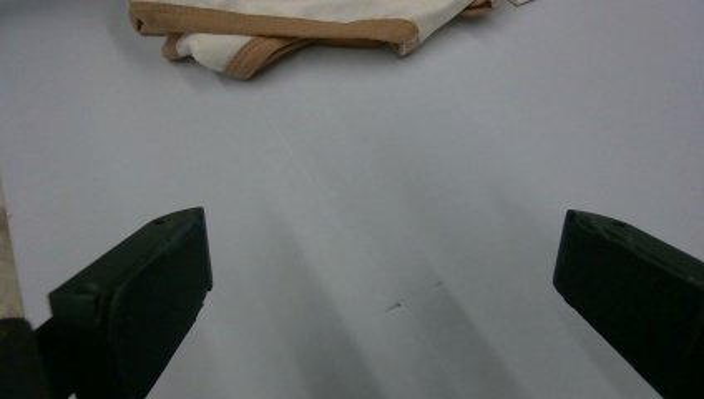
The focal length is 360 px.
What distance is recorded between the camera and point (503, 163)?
15.3cm

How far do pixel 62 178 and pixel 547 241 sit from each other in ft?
0.687

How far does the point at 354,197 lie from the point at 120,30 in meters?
0.175

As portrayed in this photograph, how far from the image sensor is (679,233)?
0.136 m

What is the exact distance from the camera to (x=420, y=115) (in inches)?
6.56

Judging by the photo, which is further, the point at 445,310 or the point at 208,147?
the point at 208,147

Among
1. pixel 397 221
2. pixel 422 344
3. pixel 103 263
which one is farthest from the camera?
pixel 397 221

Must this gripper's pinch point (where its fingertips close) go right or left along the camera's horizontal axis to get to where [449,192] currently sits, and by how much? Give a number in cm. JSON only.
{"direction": "right", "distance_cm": 3.2}

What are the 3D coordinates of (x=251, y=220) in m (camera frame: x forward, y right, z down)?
(0.148, -0.040, 0.008)

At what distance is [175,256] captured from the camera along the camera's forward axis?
0.072 meters

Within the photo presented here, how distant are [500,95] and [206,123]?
0.140 meters

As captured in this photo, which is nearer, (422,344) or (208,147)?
(422,344)

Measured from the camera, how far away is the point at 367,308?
0.129 m

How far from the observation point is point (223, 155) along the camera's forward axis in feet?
0.534

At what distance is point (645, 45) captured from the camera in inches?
7.07

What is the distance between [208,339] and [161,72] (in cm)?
14.1

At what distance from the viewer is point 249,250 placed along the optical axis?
0.465ft

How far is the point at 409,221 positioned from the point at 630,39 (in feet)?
0.508

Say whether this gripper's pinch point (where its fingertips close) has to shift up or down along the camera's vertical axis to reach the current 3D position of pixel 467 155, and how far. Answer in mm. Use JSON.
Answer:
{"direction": "up", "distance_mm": 28}

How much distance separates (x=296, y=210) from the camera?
149 mm

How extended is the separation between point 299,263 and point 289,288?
0.010m

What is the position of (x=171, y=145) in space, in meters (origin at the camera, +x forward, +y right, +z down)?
(0.167, -0.083, -0.026)

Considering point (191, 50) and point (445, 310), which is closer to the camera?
point (445, 310)

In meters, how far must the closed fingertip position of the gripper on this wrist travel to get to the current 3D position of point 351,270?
0.031

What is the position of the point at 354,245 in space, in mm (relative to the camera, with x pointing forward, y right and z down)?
(140, 2, 17)

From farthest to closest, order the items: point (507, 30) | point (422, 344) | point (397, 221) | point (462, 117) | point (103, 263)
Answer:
point (507, 30) → point (462, 117) → point (397, 221) → point (422, 344) → point (103, 263)

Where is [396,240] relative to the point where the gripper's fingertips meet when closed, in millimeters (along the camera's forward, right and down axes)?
(28, 9, 7)
